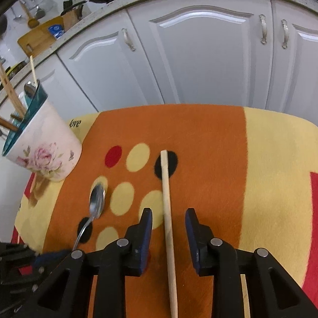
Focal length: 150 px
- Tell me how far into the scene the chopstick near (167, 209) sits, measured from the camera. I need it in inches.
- The chopstick near (167, 209) sits about 5.6in away.
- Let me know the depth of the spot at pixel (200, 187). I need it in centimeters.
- The camera is 14.6cm from the spot at pixel (200, 187).
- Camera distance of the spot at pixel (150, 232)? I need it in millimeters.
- 92mm.
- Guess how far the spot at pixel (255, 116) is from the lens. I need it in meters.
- It's roughly 0.171m from the lens.
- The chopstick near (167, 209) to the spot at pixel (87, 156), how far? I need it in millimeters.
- Around 161mm, point to point.
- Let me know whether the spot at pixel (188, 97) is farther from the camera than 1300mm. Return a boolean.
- false
